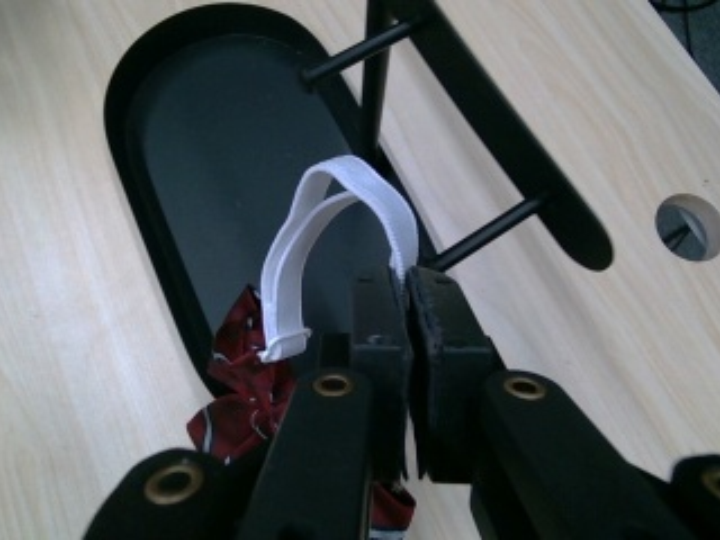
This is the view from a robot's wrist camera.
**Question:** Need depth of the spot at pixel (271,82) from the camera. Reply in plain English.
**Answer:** The spot at pixel (271,82) sits 34.6 cm from the camera.

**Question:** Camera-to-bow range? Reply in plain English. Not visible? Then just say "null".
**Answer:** The scene depth at the bow is 25.4 cm.

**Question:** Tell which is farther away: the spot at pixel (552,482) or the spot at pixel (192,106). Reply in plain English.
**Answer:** For the spot at pixel (552,482) versus the spot at pixel (192,106), the deeper object is the spot at pixel (192,106).

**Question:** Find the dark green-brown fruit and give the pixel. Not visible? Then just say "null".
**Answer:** null

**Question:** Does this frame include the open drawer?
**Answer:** no

